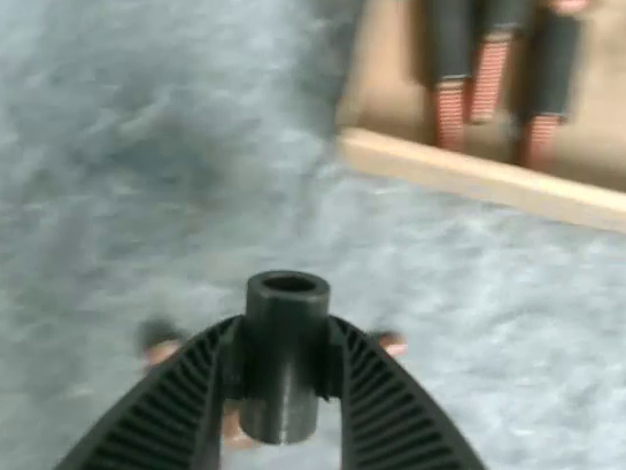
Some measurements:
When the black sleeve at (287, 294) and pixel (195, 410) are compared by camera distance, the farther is the black sleeve at (287, 294).
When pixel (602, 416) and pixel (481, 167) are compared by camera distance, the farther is pixel (602, 416).
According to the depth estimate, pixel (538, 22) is 18 centimeters from the camera.
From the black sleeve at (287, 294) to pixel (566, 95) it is 13 centimeters.
